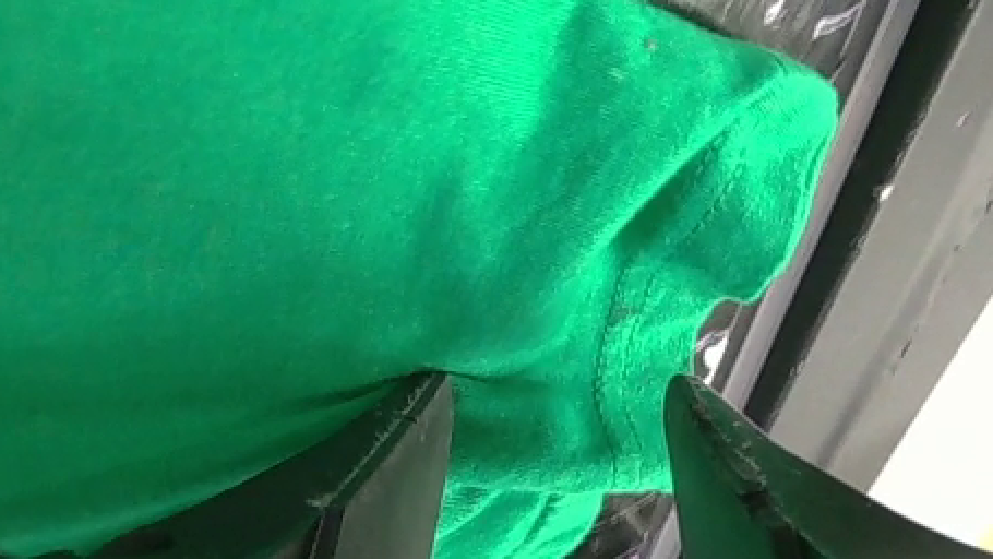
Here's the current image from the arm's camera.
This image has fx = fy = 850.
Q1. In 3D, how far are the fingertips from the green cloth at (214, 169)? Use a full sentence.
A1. The distance from the fingertips to the green cloth is 0.072 m.

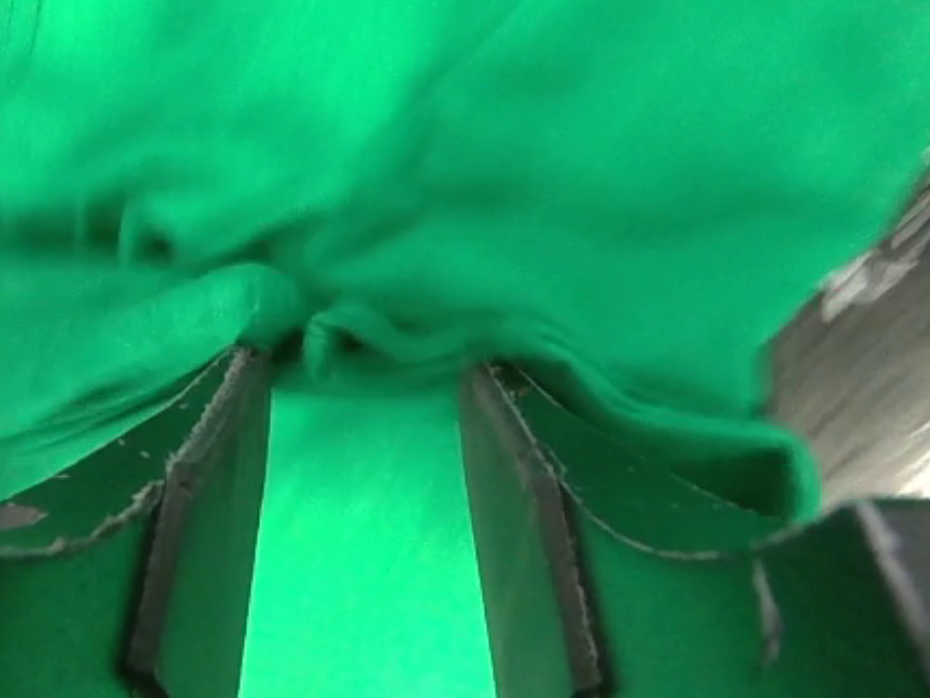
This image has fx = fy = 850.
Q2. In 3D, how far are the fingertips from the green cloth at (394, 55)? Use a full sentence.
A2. The distance from the fingertips to the green cloth is 0.053 m.

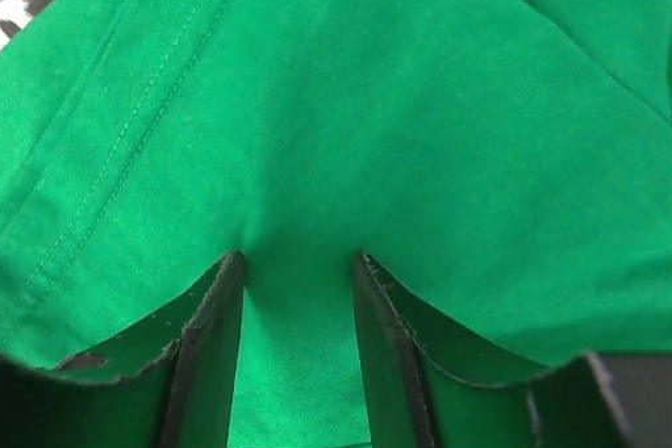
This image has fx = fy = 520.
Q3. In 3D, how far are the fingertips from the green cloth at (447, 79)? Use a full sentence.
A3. The distance from the fingertips to the green cloth is 0.067 m.

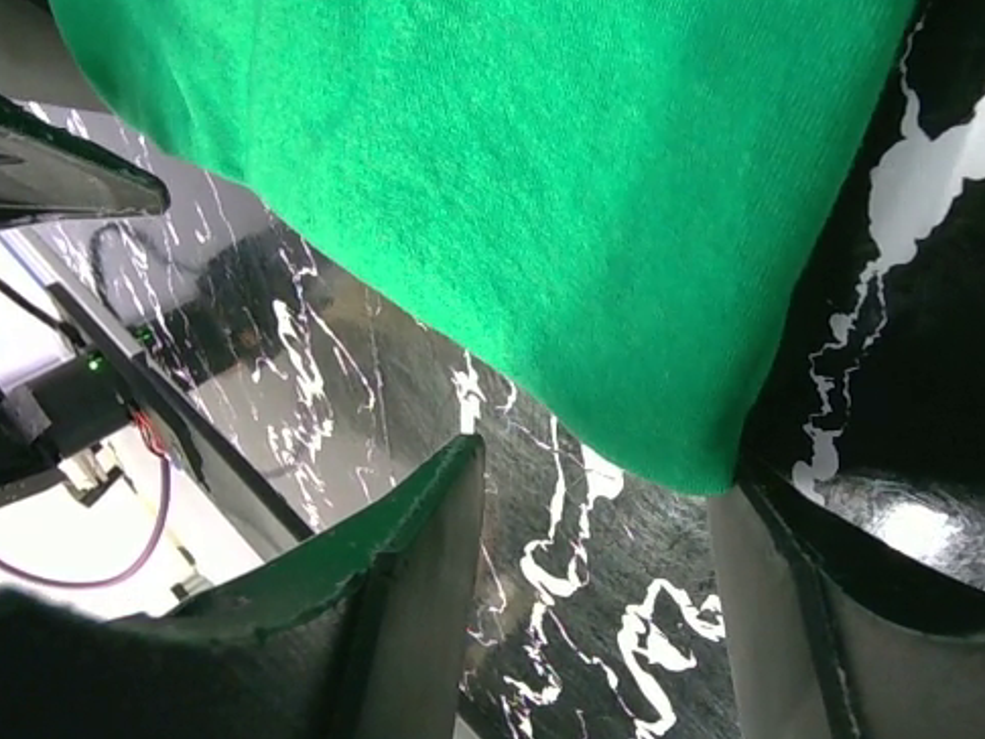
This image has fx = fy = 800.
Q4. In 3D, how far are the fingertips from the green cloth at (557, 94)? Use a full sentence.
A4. The distance from the fingertips to the green cloth is 0.066 m.

